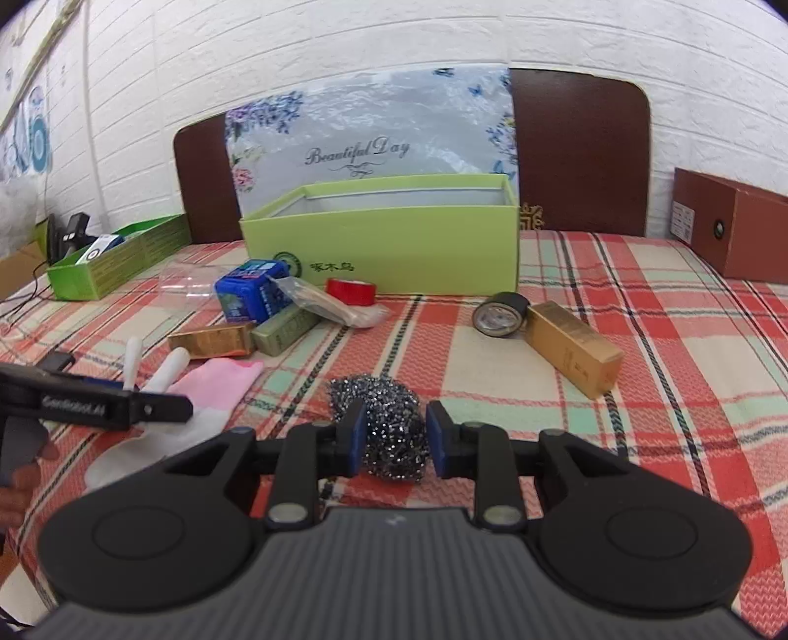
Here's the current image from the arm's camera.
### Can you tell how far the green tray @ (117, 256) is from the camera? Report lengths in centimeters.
Close to 49.8 cm.

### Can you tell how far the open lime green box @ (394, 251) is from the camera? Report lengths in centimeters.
Close to 33.0 cm.

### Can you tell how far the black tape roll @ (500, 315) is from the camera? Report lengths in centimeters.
Close to 26.8 cm.

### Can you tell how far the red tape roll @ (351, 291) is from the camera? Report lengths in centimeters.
Close to 31.8 cm.

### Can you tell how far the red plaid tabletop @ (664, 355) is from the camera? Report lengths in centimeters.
Close to 22.8 cm.

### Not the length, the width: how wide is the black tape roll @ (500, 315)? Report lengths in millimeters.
36 mm wide.

